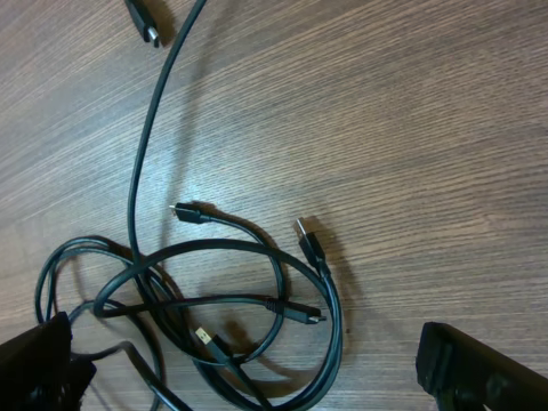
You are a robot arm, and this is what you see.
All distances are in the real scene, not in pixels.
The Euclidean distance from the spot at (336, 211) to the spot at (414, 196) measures 4.7 centimeters.
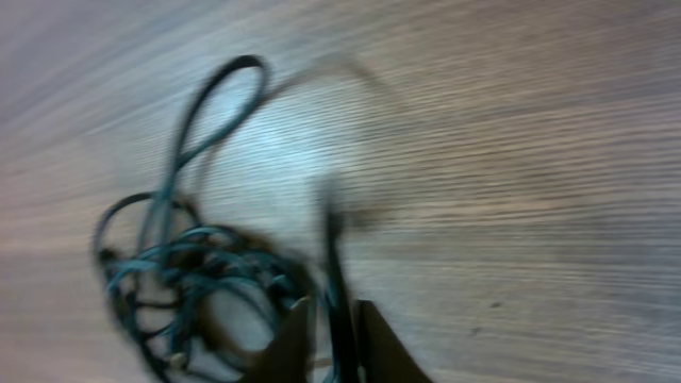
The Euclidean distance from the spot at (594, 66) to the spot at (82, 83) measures 35.6 centimeters.
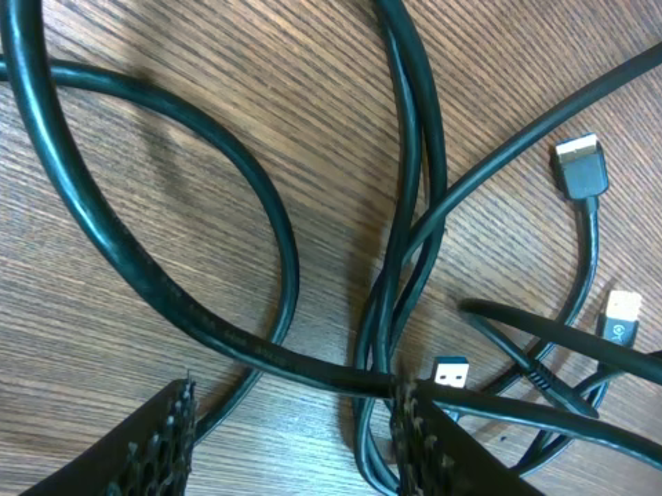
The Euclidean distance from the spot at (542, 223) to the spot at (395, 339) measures 7.8 centimeters.
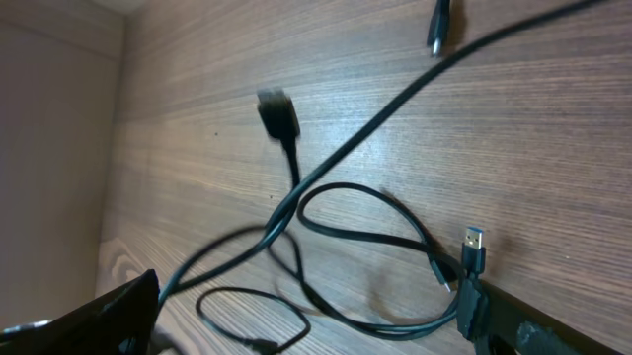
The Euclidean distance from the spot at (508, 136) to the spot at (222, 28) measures 44.1 centimeters.
